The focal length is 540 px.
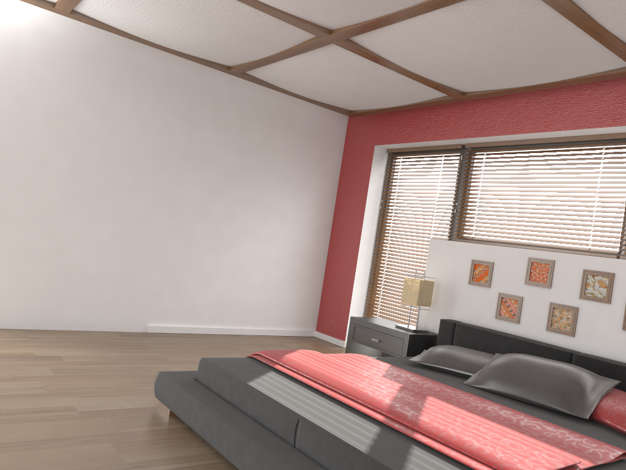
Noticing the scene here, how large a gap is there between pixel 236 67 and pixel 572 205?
2889 mm

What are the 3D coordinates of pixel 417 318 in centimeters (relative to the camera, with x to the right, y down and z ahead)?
(86, 68, 444)

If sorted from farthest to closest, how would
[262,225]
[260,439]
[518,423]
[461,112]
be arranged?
[262,225]
[461,112]
[518,423]
[260,439]

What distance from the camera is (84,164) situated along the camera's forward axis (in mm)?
4397

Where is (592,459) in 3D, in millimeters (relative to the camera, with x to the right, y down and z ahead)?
(1080, 867, 2093)

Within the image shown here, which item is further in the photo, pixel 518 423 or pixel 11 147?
pixel 11 147

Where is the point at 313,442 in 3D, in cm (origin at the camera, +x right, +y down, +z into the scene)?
(0, 79, 207)

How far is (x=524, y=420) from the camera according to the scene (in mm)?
2480

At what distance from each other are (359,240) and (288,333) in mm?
1233

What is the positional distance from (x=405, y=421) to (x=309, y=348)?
10.1 ft

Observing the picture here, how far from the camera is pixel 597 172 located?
3936 mm

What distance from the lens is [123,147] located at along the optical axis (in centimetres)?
457

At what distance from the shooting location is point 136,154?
15.2 feet

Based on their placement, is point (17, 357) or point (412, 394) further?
point (17, 357)

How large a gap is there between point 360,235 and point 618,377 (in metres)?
2.85

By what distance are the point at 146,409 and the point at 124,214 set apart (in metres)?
2.19

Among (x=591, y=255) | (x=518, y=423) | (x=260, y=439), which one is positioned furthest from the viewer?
(x=591, y=255)

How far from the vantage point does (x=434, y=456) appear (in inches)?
76.6

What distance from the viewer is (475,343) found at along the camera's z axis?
401 cm

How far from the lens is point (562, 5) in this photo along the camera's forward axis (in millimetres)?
2704

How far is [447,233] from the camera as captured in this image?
5004mm

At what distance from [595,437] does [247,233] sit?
11.7 ft
